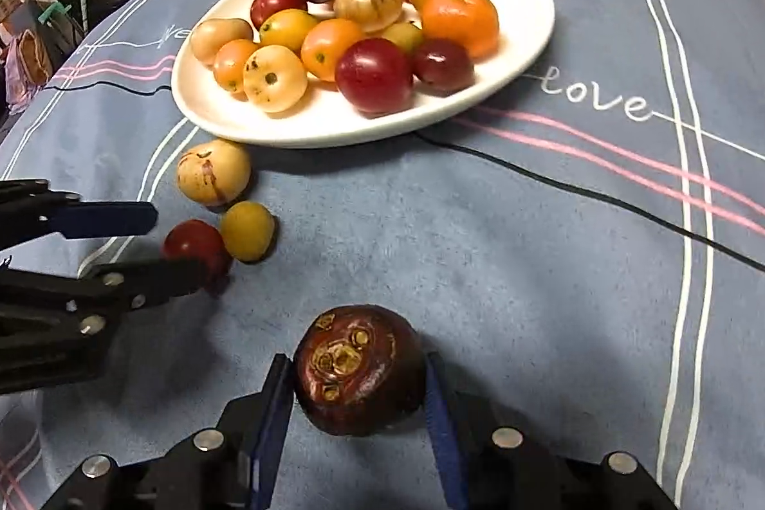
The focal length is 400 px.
I need the width of the dark purple mangosteen at (x=358, y=369). I need it in metres. Round it.
0.04
Please report the distance between the lens and the red fruit at (x=193, y=245). I need it in metres. Round it.
0.17
